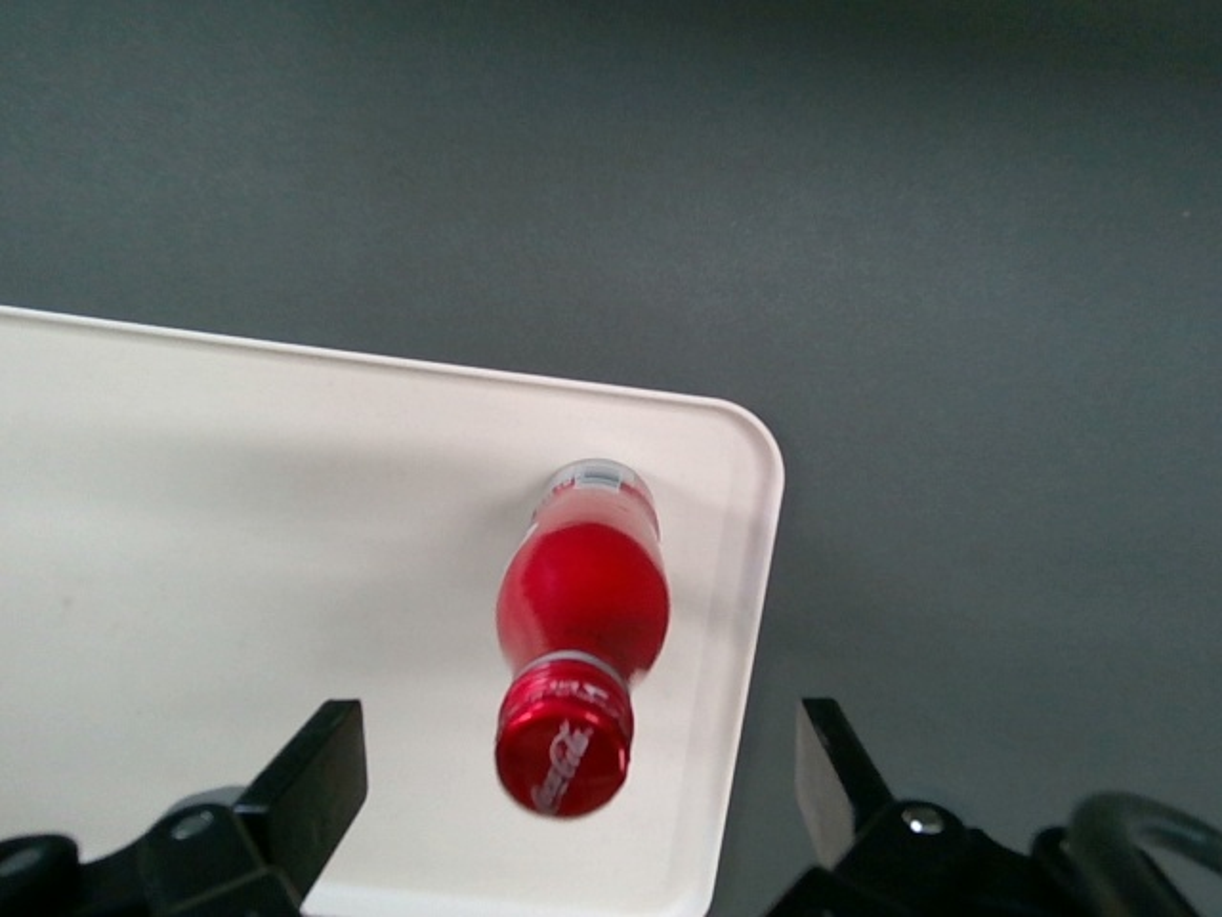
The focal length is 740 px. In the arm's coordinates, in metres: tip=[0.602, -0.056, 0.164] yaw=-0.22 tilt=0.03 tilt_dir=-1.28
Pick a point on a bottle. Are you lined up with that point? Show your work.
Bottle: pixel (577, 608)
Spot straight below the gripper: (574, 712)
Offset right in the image ≈ 0.000 m
Offset up in the image ≈ 0.013 m
Image right, in the arm's axes = (cos(yaw), sin(yaw)) = (cos(-0.22), sin(-0.22)) = (0.976, -0.218)
Image up, in the arm's axes = (-sin(yaw), cos(yaw)) = (0.218, 0.976)
Move = offset right · image right + offset up · image up = 0.000 · (0.976, -0.218) + 0.013 · (0.218, 0.976) = (0.003, 0.013) m
Goal = tip + move = (0.602, -0.056) + (0.003, 0.013) = (0.605, -0.043) m
Length of the move = √(0.003² + 0.013²) = 0.013 m
Lined up (within 0.02 m)? 0.013 < 0.02, so yes
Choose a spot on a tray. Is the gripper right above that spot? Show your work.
Tray: pixel (230, 497)
Spot straight below the gripper: (574, 712)
Offset right in the image ≈ -0.160 m
Offset up in the image ≈ 0.012 m
Image right, in the arm's axes = (cos(yaw), sin(yaw)) = (cos(-0.22), sin(-0.22)) = (0.976, -0.218)
Image up, in the arm's axes = (-sin(yaw), cos(yaw)) = (0.218, 0.976)
Move = offset right · image right + offset up · image up = -0.160 · (0.976, -0.218) + 0.012 · (0.218, 0.976) = (-0.154, 0.047) m
Goal = tip + move = (0.602, -0.056) + (-0.154, 0.047) = (0.448, -0.009) m
Length of the move = √((-0.154)² + 0.047²) = 0.161 m
Lined up (within 0.02 m)? 0.161 ≥ 0.02, so no
